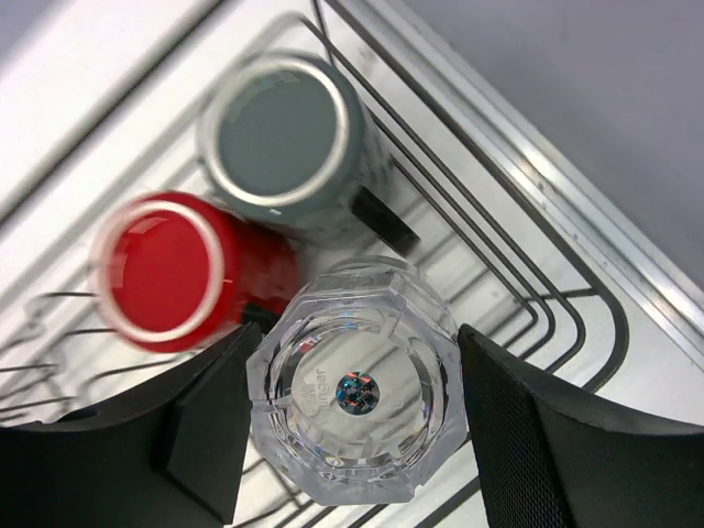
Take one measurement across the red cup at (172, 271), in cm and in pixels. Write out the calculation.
True size: about 10.9 cm
Edges: (97, 290), (287, 242)
Apparent size = sqrt((287 - 97)^2 + (290 - 242)^2) = 196 px
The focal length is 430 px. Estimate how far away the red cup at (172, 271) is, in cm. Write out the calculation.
Distance = focal length * true size / apparent size = 430 * 10.9 / 196 = 23.9 cm
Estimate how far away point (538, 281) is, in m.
0.283
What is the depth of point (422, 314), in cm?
12.3
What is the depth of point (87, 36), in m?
0.390
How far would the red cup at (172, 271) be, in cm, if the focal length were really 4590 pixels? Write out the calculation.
Distance = focal length * true size / apparent size = 4590 * 10.9 / 196 = 255.3 cm
